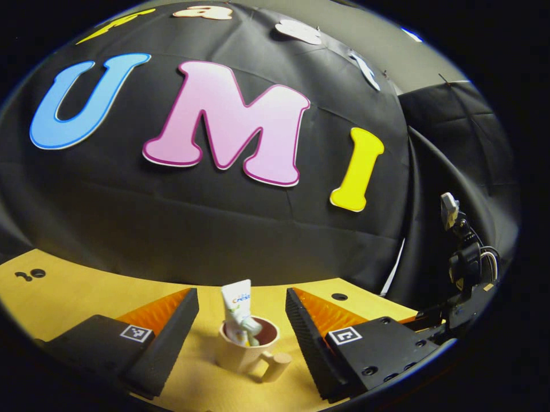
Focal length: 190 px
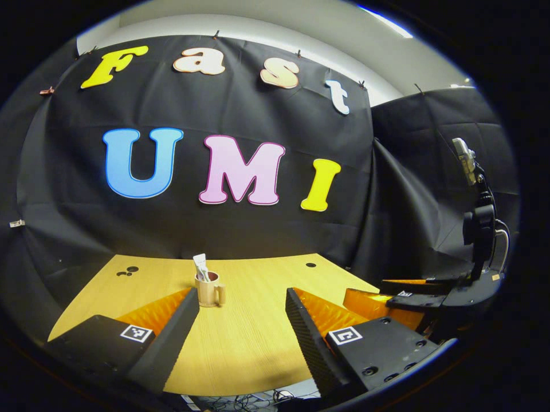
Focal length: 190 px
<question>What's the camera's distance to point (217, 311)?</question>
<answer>44.3 cm.</answer>
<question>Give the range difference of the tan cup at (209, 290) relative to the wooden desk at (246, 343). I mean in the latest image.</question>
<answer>13.1 cm.</answer>
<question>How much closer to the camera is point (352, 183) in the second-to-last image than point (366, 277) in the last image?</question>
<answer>43.3 cm.</answer>
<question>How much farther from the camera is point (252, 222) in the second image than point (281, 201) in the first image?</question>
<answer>37.6 cm.</answer>
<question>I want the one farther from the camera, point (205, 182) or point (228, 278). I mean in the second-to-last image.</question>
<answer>Point (228, 278).</answer>
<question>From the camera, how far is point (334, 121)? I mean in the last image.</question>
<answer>88.3 cm.</answer>
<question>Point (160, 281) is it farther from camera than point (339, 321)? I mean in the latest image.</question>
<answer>Yes.</answer>
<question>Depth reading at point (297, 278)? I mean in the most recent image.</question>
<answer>69.7 cm.</answer>
